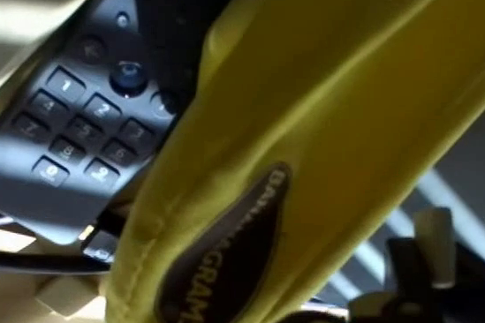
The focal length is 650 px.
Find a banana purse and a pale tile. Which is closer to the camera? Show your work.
Banana purse: at (357, 100), depth ≈ 18.2 cm
Pale tile: at (435, 239), depth ≈ 15.7 cm
Comparison: 15.7 < 18.2
Answer: pale tile
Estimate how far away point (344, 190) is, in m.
0.183
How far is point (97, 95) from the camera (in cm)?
20.6
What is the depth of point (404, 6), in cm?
17.2
